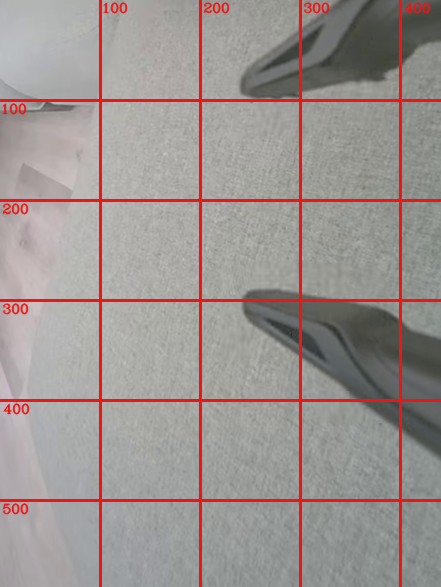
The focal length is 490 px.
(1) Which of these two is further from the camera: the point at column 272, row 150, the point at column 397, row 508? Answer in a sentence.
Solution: Of the pair the point at column 272, row 150 and the point at column 397, row 508, the one farther out is the point at column 272, row 150.
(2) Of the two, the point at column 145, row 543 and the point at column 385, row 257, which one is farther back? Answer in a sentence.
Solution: Measured from the camera, the farther of the point at column 145, row 543 and the point at column 385, row 257 is the point at column 145, row 543.
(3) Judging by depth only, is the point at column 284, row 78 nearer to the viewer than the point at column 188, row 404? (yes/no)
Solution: Yes
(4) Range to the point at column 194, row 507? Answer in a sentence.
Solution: The point at column 194, row 507 has a depth from the camera of 9.7 in.
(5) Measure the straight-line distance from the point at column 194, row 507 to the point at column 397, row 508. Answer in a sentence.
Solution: distance from the point at column 194, row 507 to the point at column 397, row 508 is roughly 4.1 in
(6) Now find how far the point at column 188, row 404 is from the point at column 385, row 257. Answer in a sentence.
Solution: The point at column 385, row 257 and the point at column 188, row 404 are 4.9 in apart.
